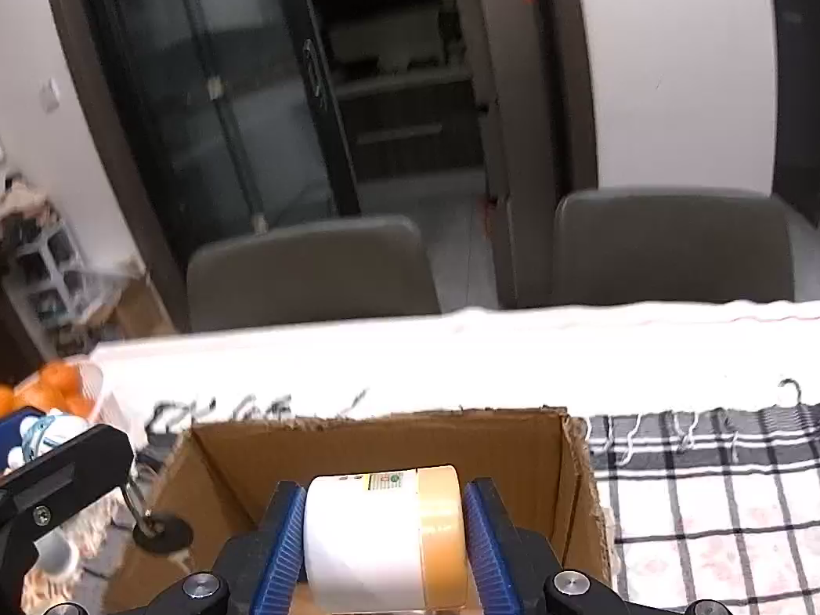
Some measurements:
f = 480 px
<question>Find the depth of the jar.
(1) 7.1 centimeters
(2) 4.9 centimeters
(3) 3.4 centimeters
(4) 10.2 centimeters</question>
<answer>(4) 10.2 centimeters</answer>
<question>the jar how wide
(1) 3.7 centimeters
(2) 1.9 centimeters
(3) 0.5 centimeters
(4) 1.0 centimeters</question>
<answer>(1) 3.7 centimeters</answer>
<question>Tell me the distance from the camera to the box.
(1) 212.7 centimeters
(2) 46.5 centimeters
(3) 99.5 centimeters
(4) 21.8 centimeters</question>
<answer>(4) 21.8 centimeters</answer>
